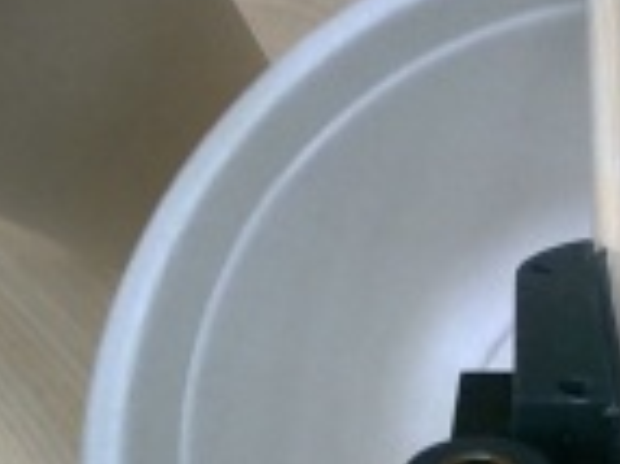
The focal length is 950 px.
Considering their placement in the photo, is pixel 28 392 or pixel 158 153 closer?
pixel 158 153

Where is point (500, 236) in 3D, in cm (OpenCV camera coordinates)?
(3.3, 0.1, 16.0)

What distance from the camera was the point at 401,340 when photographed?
0.16 meters

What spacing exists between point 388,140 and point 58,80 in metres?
0.05

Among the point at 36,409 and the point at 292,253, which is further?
the point at 36,409

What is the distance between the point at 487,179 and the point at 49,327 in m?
0.10

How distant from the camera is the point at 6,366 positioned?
0.675ft

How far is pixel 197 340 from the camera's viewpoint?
141mm

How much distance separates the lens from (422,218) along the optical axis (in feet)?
0.51

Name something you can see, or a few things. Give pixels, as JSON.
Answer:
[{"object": "thin wooden stick", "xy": [613, 67]}]

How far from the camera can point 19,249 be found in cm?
21.8

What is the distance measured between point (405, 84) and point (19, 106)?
0.176 feet

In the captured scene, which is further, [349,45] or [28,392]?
[28,392]

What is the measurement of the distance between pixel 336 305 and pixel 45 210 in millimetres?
50

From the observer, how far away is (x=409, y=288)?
0.522 feet

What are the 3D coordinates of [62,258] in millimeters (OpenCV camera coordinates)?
(-49, 6, 212)

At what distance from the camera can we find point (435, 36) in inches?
5.62

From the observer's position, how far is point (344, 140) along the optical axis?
5.81 inches
